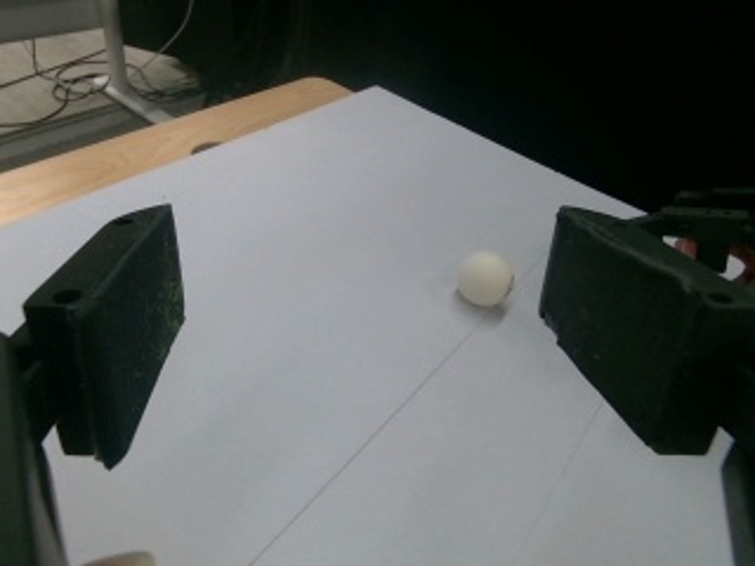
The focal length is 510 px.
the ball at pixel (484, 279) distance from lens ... 14 inches
